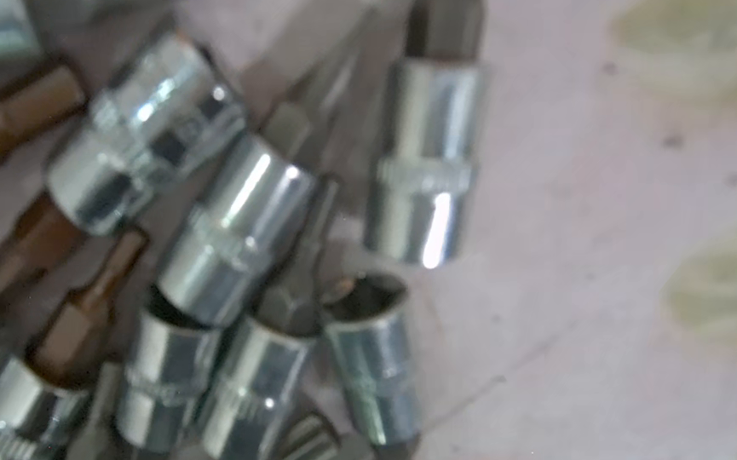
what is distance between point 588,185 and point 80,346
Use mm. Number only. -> 61
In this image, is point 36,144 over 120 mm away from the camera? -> no
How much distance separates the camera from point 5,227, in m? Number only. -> 0.061
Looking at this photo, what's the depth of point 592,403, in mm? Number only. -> 87
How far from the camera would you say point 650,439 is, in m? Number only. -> 0.091
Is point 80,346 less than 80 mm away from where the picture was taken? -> yes
